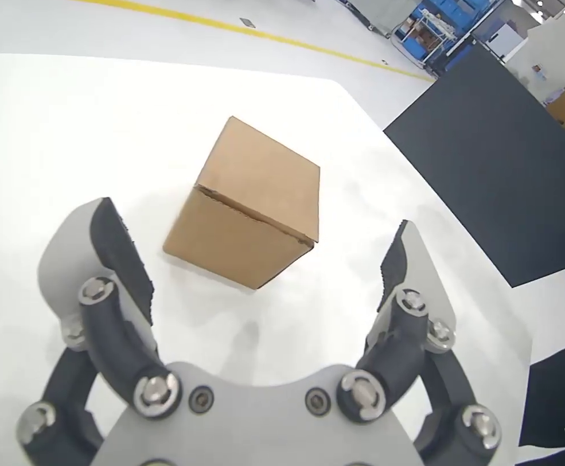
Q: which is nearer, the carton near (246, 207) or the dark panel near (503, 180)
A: the carton
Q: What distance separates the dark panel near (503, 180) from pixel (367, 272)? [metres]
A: 0.890 m
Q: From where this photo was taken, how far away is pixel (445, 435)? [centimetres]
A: 6.9 cm
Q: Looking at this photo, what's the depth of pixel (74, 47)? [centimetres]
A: 103.3 cm
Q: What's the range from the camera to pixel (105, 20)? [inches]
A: 48.1 in
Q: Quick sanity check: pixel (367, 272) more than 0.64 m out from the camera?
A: no
